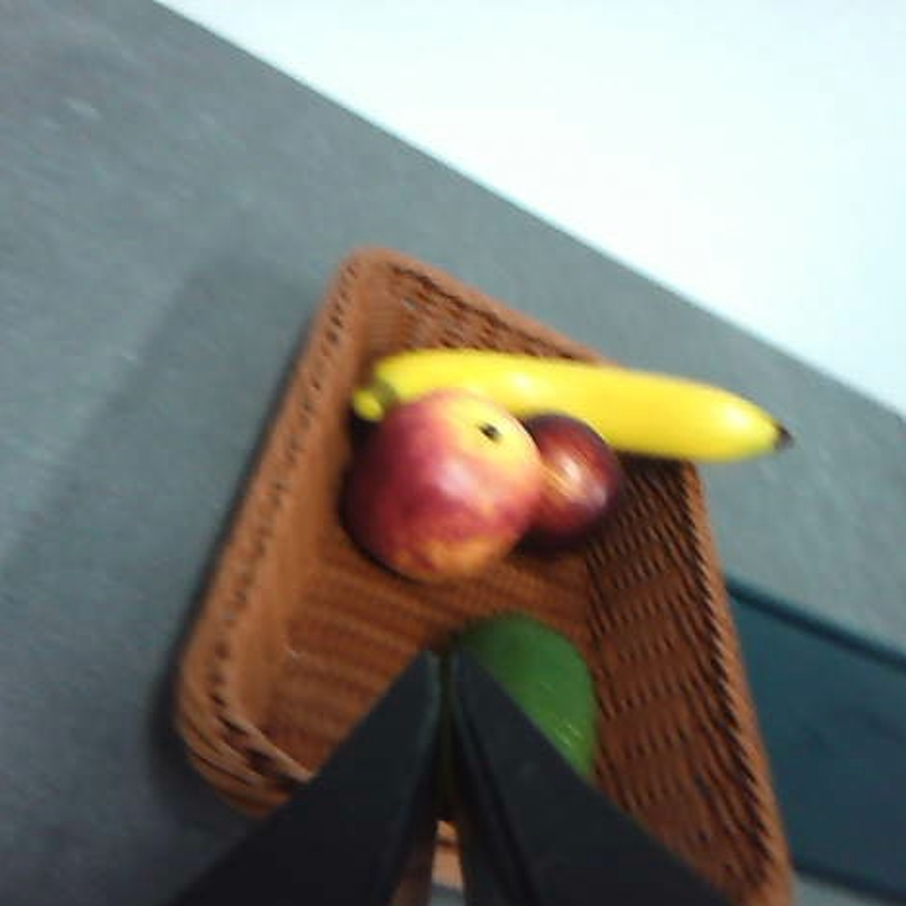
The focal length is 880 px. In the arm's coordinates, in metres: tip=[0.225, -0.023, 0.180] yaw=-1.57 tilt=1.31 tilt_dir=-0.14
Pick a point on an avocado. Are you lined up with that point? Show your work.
Avocado: pixel (541, 688)
Where the gripper would land, going straight down: below the picture
Gap right in the picture ≈ 0.081 m
Gap up in the picture ≈ 0.096 m
Picture right, in the arm's axes = (cos(yaw), sin(yaw)) = (cos(-1.57), sin(-1.57)) = (0.001, -1.000)
Picture up, in the arm's axes = (-sin(yaw), cos(yaw)) = (1.000, 0.001)
Move = gap right × picture right + gap up × picture up = 0.081 × (0.001, -1.000) + 0.096 × (1.000, 0.001) = (0.096, -0.081) m
Goal = tip + move = (0.225, -0.023) + (0.096, -0.081) = (0.321, -0.104) m
Length of the move = √(0.096² + (-0.081)²) = 0.126 m
Lined up (within 0.02 m)? 0.126 ≥ 0.02, so no
